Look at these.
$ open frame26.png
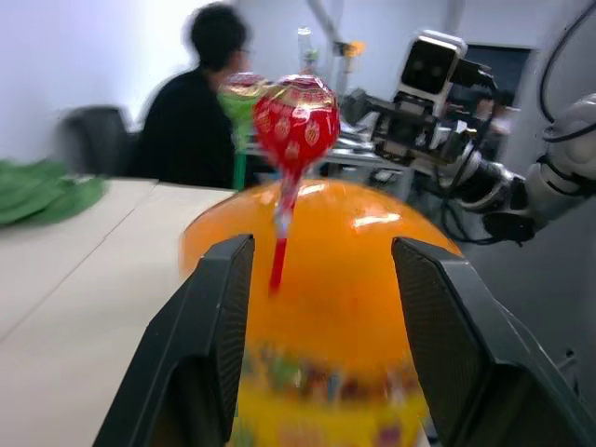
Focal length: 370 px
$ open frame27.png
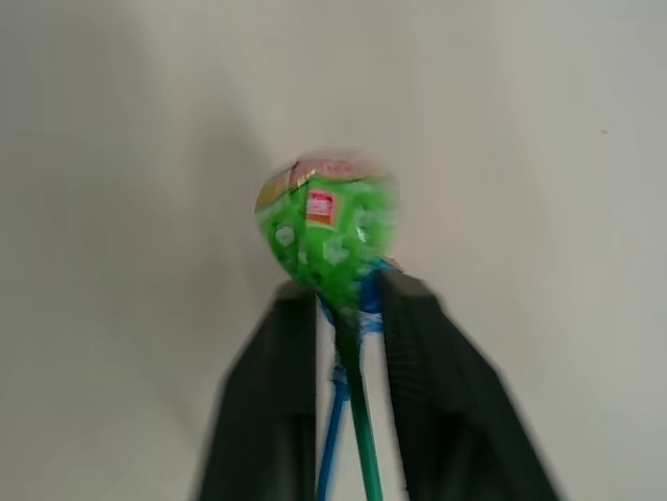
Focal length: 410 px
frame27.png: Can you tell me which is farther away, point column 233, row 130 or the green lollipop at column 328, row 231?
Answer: point column 233, row 130
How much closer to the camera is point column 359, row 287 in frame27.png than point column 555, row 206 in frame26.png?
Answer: 31.1 cm
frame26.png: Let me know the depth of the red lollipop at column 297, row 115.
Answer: 11.5 cm
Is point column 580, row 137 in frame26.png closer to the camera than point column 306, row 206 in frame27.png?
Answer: no
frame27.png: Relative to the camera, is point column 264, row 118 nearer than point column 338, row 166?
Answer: no
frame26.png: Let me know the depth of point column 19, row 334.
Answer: 34.8 cm
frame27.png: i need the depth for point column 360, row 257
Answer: 8.6 cm
